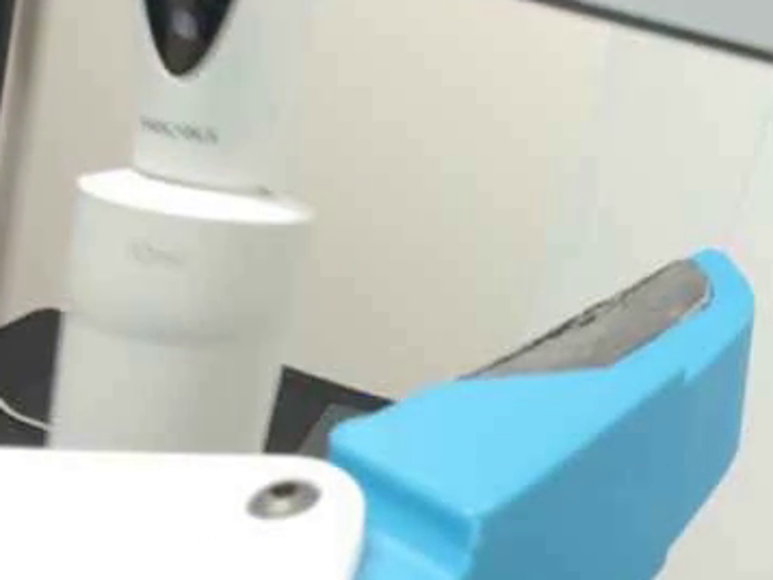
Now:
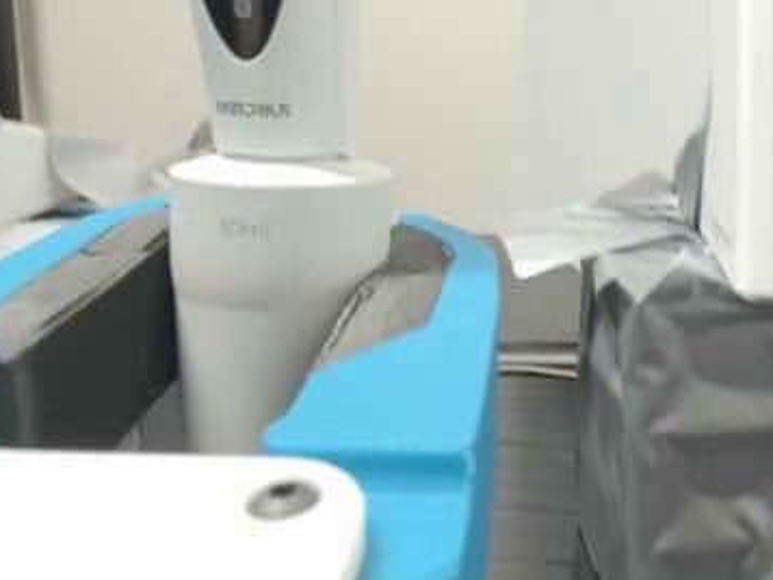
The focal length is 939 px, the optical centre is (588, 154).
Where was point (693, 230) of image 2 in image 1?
out of view
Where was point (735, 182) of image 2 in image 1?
out of view
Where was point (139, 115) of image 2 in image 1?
[127, 143]
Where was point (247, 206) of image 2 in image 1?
moved
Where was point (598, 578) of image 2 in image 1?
out of view
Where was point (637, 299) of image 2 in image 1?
out of view
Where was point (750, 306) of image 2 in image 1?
out of view
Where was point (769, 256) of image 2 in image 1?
out of view
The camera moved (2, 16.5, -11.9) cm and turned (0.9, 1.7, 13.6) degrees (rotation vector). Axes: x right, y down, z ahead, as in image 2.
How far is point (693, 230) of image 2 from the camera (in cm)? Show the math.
In image 1: out of view, so can't triangulate
Depth by eye ≈ 33.2 cm
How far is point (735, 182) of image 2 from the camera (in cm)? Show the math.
In image 1: out of view, so can't triangulate
Depth by eye ≈ 27.5 cm
